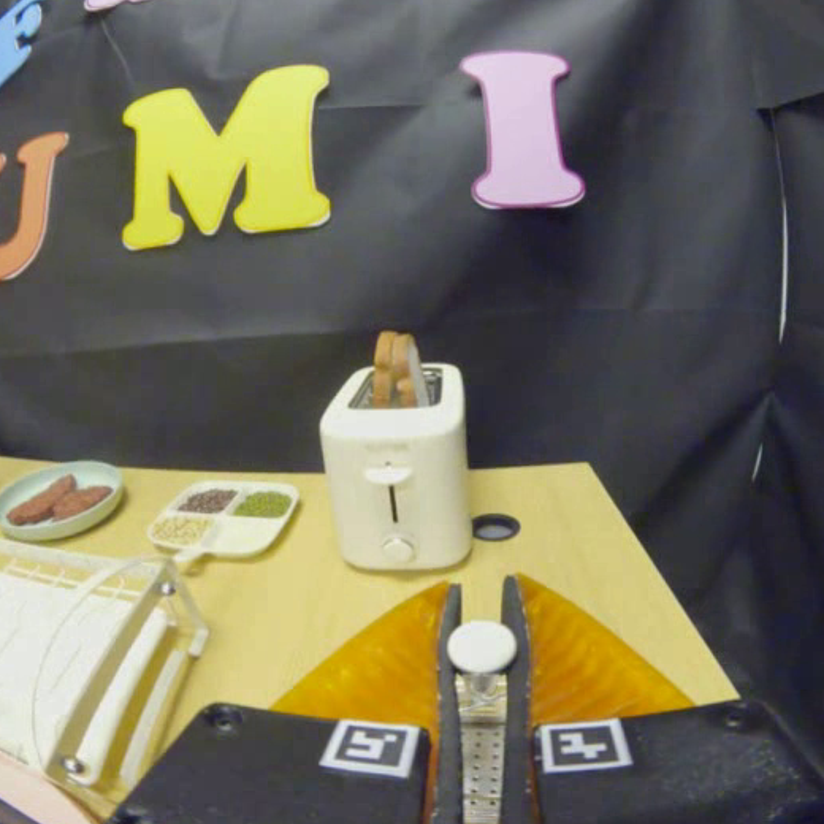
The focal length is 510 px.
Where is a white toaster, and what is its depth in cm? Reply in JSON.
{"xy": [396, 465], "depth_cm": 38.8}
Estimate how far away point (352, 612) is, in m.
0.37
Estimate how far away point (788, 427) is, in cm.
72.4
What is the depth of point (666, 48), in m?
0.63
